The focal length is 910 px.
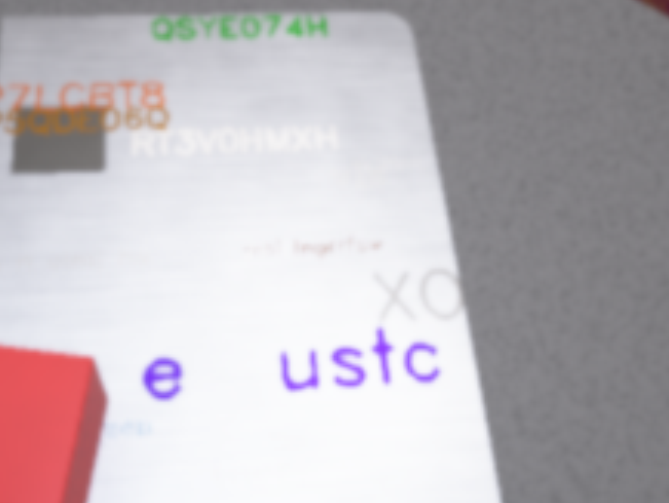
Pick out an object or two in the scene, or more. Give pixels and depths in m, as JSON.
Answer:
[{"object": "cube", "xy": [4, 439], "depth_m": 0.226}]

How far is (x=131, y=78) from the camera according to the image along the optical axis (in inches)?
12.75

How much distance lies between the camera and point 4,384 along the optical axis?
23.2cm

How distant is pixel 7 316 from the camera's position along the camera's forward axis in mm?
281

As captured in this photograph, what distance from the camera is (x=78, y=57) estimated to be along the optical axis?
0.325 meters
